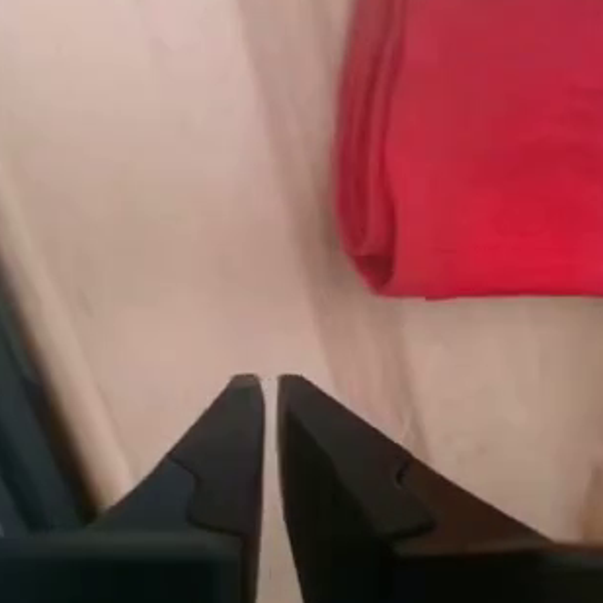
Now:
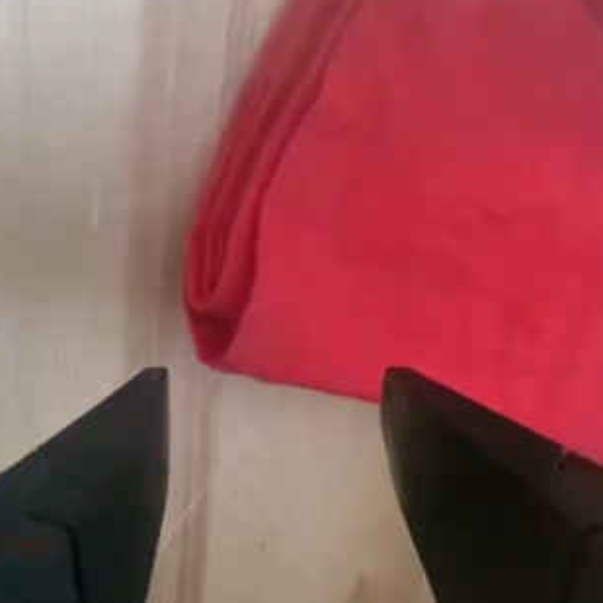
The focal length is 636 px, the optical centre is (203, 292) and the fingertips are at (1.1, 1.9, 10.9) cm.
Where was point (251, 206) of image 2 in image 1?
[377, 161]
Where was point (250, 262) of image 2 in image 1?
[389, 205]
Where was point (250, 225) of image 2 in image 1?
[381, 176]
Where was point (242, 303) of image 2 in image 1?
[393, 240]
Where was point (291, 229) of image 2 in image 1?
[418, 167]
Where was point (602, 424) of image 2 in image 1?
out of view
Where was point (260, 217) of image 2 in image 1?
[387, 167]
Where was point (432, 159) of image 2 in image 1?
[526, 64]
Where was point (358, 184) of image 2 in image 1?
[463, 111]
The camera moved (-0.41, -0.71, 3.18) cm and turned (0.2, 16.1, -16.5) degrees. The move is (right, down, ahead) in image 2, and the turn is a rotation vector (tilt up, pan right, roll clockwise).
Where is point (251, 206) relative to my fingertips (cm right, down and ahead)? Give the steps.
Same point in image 1: (377, 161)
Lens distortion: small
With the camera's turn undone = (377, 161) rotated by (-0.2, -16.1, 16.5) degrees = (225, 196)
Shift in x = 225 − 251 = -26 px
Pixels from centre = 225 − 203 = 22 px
Depth = (focal length × move right − pixels from centre × move ahead) / shift = (636 × (-0.41) − 22 × 3.18) / (-26) = (-260.76 − 69.96) / (-26) = -330.72 / (-26) = 12.7 cm
Right of the camera = (x − centre x) × depth / focal length = (251 − 203) × 12.7 / 636 = 1.0 cm
Down from the camera = (y − centre y) × depth / focal length = (206 − 292) × 12.7 / 636 = -1.7 cm
Offset = (right, down, depth) − fingertips = (1.0, -1.7, 12.7) − (1.1, 1.9, 10.9) = (-0.1, -3.6, 1.8) cm
Between the fingers? no
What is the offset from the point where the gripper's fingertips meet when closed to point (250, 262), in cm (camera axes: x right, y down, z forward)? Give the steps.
Same point in image 1: (389, 205)
Lens distortion: small
With the camera's turn undone = (389, 205) rotated by (-0.2, -16.1, 16.5) degrees = (223, 240)
Shift in x = 223 − 250 = -27 px
Pixels from centre = 223 − 203 = 20 px
Depth = (focal length × move right − pixels from centre × move ahead) / shift = (636 × (-0.41) − 20 × 3.18) / (-27) = (-260.76 − 63.6) / (-27) = -324.36 / (-27) = 12.0 cm
Right of the camera = (x − centre x) × depth / focal length = (250 − 203) × 12.0 / 636 = 0.9 cm
Down from the camera = (y − centre y) × depth / focal length = (262 − 292) × 12.0 / 636 = -0.6 cm
Offset = (right, down, depth) − fingertips = (0.9, -0.6, 12.0) − (1.1, 1.9, 10.9) = (-0.2, -2.5, 1.1) cm
Between the fingers? no
